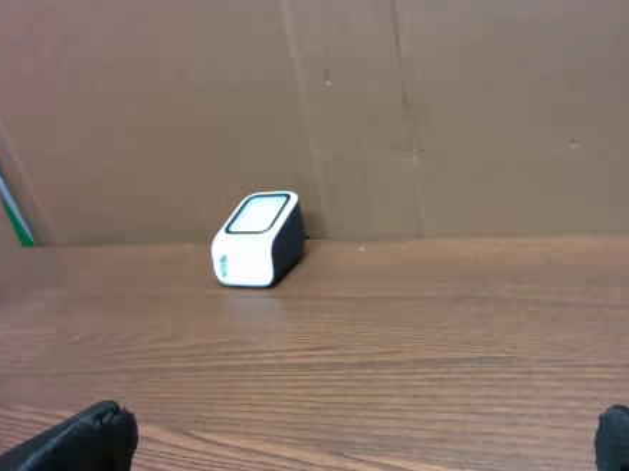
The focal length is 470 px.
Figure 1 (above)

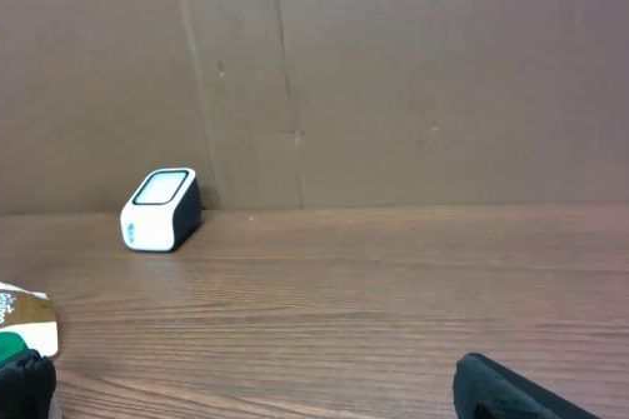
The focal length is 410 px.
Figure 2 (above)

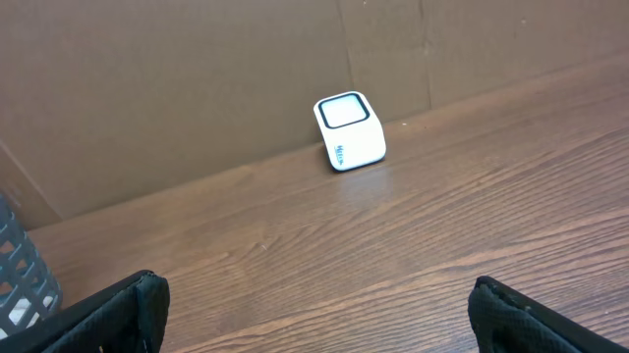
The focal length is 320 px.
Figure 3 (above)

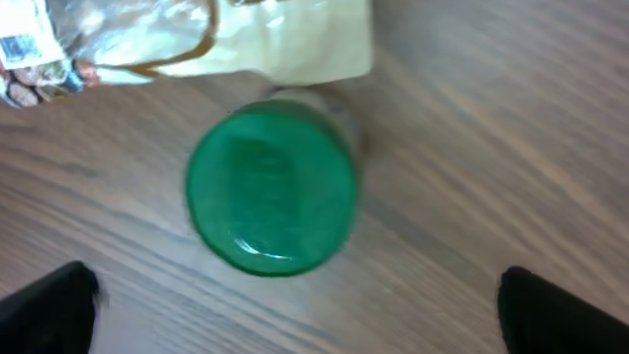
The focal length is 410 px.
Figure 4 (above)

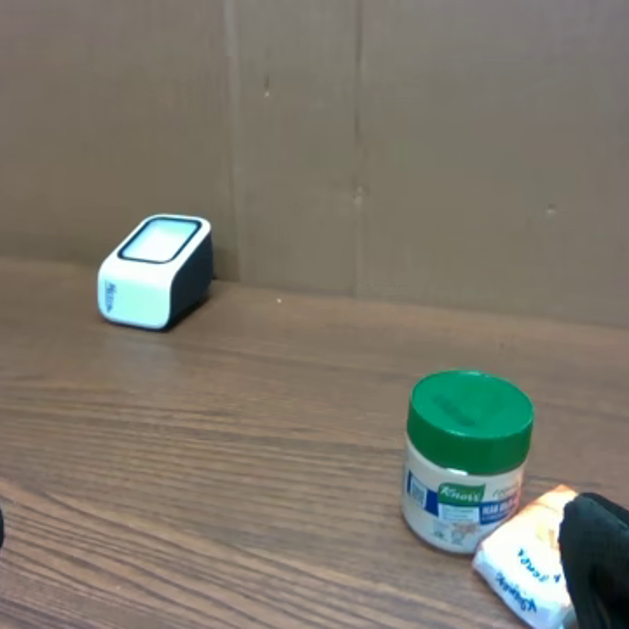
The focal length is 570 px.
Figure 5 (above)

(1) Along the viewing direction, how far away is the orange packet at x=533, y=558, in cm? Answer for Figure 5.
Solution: 28.1 centimetres
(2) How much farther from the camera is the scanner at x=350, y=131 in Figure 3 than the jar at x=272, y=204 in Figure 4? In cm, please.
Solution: 33.1 centimetres
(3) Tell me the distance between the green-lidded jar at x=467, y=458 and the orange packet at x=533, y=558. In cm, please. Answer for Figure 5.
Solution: 5.8 centimetres
